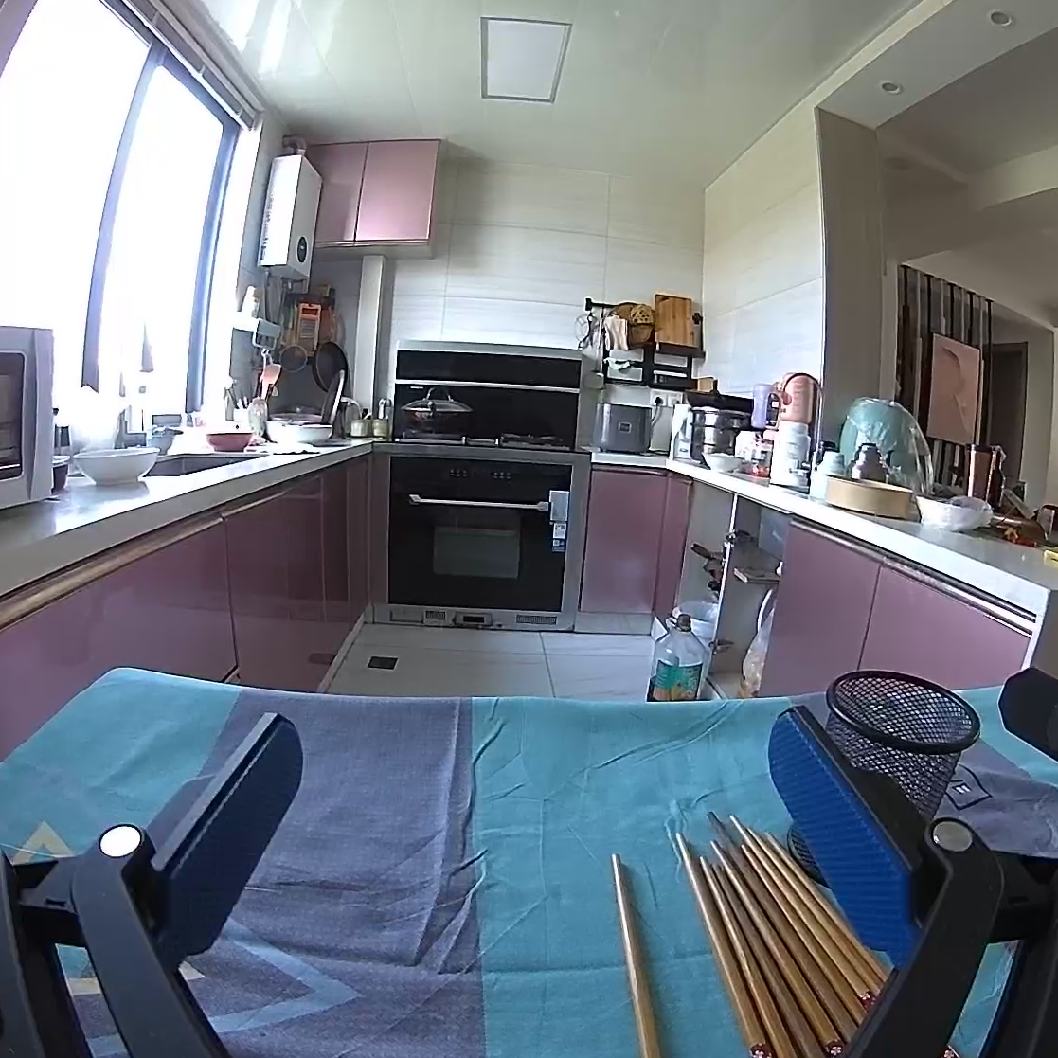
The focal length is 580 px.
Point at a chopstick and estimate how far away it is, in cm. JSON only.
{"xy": [705, 894], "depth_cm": 23.8}
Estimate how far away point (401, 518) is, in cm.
236.5
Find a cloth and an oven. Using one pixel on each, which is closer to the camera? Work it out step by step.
Cloth: pixel (410, 980), depth ≈ 18.1 cm
Oven: pixel (483, 531), depth ≈ 241.1 cm
Comparison: 18.1 < 241.1
Closer to the camera: cloth
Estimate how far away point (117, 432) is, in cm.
118.7
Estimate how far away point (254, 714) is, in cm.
35.4
